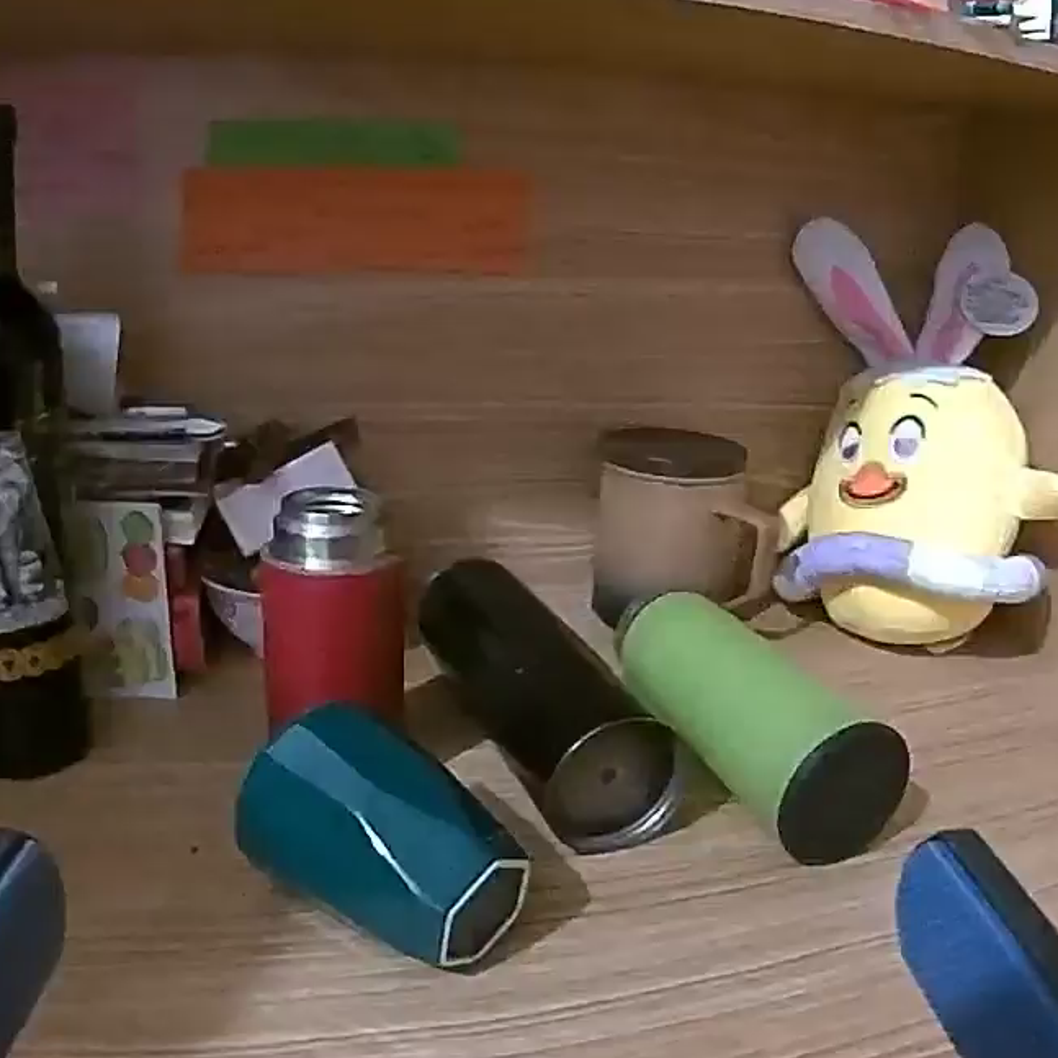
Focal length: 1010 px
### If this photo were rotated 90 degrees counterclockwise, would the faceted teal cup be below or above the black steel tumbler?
below

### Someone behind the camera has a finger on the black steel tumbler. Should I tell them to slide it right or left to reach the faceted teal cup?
left

